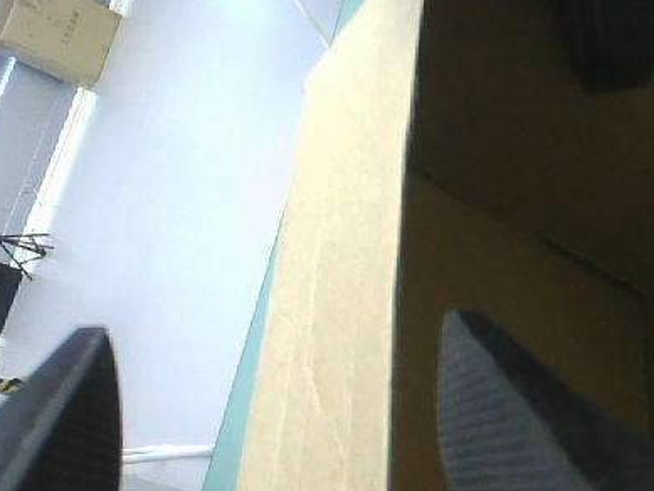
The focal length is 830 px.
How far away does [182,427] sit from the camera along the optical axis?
301.2 cm

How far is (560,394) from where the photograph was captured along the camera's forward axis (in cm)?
9.6

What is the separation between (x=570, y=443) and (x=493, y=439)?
1.4 cm

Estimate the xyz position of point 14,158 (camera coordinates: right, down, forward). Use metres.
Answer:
(-2.287, -0.629, 5.929)

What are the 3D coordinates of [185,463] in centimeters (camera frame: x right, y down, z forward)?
(-48.4, 73.8, 290.7)

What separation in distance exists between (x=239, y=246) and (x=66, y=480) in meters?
3.11

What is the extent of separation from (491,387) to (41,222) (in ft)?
20.32

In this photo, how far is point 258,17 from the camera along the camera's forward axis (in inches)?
157.54

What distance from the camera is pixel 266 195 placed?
3.17 m

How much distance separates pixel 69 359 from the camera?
0.341ft

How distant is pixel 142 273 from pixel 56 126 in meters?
2.61

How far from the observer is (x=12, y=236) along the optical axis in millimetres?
5824

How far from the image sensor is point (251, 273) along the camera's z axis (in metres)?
3.02

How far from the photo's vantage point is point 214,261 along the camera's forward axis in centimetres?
334.3

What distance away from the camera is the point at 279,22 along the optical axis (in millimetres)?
3724

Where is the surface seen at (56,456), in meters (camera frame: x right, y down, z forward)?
(-0.029, 0.023, 0.091)
